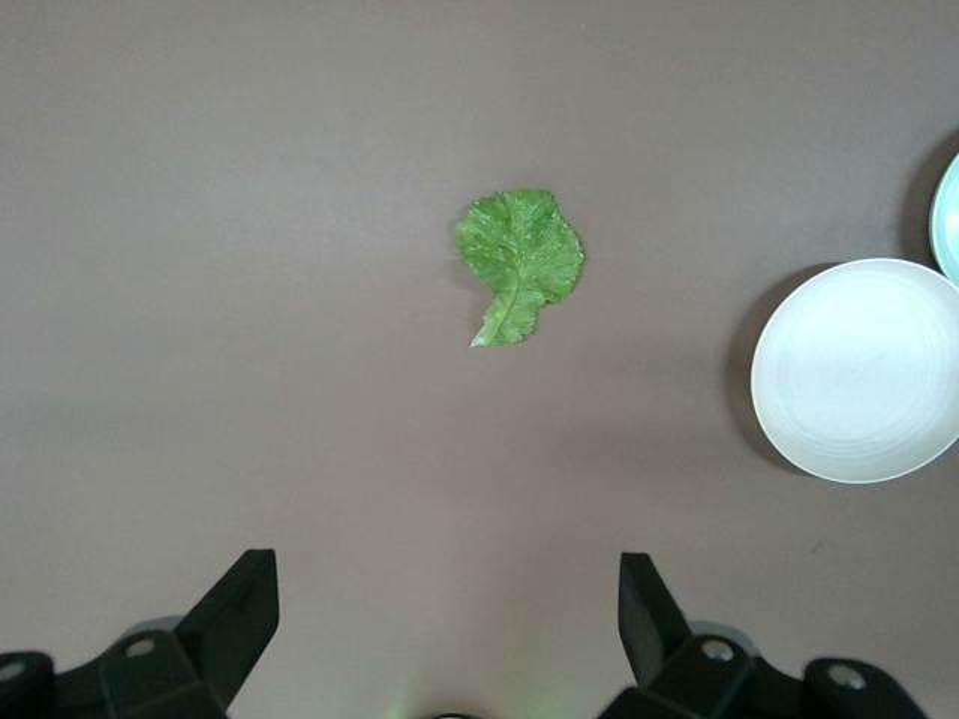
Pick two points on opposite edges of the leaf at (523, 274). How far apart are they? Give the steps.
Physical size ≈ 14.2 cm
Opposite edges: (511, 190), (531, 329)
Size in the image = sqrt((531 - 511)^2 + (329 - 190)^2) = 140 px
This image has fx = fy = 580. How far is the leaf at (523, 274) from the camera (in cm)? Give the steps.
Depth = focal length * physical size / size in the image = 580 * 14.2 / 140 = 58.8 cm
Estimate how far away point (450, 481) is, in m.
0.641
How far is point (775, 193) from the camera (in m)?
0.573
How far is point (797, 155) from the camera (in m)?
0.566
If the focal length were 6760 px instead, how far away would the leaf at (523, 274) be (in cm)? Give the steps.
Depth = focal length * physical size / size in the image = 6760 * 14.2 / 140 = 685.7 cm
